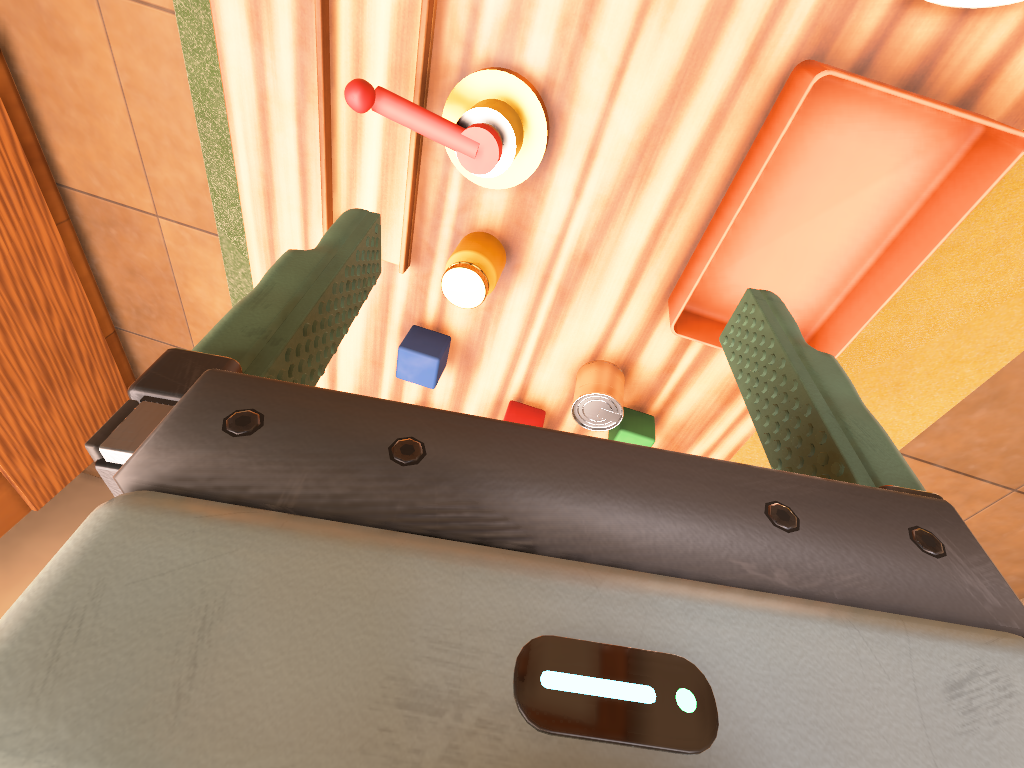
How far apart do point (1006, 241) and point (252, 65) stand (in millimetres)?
1433

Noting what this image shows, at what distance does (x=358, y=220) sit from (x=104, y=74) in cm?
163.1

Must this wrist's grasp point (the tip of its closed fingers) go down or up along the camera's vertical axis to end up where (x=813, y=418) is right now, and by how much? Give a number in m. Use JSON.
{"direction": "down", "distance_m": 0.040}

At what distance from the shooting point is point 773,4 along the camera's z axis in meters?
0.33

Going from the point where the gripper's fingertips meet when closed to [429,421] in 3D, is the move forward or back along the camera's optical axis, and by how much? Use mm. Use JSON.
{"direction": "back", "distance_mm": 83}

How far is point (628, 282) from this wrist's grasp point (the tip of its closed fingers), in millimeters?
361

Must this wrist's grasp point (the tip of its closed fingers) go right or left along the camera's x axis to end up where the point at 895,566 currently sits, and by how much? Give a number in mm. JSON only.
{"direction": "right", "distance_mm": 34}

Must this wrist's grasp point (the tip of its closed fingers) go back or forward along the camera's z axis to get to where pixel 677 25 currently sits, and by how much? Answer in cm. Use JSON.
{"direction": "forward", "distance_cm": 20.2}

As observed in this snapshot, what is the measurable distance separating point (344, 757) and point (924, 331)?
5.132ft

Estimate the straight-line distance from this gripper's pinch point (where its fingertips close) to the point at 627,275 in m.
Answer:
0.36

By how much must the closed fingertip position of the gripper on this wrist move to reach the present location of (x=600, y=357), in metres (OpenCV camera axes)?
(0.087, 0.002, 0.405)

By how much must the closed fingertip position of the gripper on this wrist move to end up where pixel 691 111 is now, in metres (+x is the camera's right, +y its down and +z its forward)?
(0.129, -0.186, 0.234)

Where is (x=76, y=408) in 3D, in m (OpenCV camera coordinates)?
(-1.560, 0.088, 1.714)

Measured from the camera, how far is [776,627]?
5.2 centimetres

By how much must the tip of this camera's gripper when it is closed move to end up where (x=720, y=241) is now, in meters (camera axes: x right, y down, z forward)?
(0.155, -0.084, 0.241)

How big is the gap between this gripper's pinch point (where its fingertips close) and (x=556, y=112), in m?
0.32

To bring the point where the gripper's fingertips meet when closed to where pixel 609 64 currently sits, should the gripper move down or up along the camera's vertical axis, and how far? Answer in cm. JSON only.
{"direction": "up", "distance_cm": 21.7}

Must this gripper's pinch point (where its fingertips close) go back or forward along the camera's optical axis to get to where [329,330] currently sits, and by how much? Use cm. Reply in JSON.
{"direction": "back", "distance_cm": 3.5}

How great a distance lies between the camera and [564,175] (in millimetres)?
433

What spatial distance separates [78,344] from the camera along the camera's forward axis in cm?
164.2
